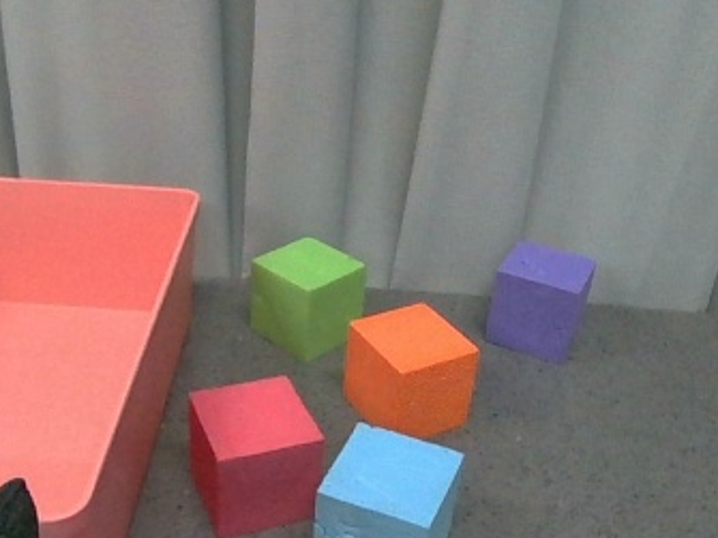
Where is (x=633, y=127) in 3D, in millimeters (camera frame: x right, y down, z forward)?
(205, -105, 669)

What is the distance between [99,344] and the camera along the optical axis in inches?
24.17

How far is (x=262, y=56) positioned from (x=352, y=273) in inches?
6.66

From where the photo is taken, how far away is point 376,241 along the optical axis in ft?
2.398

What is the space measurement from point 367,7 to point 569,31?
14.7cm

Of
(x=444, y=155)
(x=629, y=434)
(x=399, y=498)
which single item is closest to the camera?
(x=399, y=498)

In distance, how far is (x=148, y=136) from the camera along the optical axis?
67.5cm

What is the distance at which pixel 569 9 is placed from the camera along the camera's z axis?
2.108 feet

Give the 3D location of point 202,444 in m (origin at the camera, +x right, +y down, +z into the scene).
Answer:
(-0.086, 0.096, 0.458)

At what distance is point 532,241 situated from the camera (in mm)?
728

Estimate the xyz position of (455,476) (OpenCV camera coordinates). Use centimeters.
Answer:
(4.9, 10.7, 43.4)

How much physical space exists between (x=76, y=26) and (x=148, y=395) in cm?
31.0

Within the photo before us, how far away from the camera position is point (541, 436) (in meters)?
0.568

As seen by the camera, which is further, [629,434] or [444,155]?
[444,155]

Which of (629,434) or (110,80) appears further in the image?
(110,80)

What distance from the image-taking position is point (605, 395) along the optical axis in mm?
616

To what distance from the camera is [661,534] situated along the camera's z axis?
49.6 centimetres

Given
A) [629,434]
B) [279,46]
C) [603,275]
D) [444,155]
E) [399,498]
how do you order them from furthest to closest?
[603,275]
[444,155]
[279,46]
[629,434]
[399,498]

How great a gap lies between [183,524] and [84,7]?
38.4cm

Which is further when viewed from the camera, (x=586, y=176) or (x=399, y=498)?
(x=586, y=176)

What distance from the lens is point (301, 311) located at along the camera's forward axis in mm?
609

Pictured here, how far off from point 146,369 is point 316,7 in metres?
0.300

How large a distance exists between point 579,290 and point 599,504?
6.55 inches
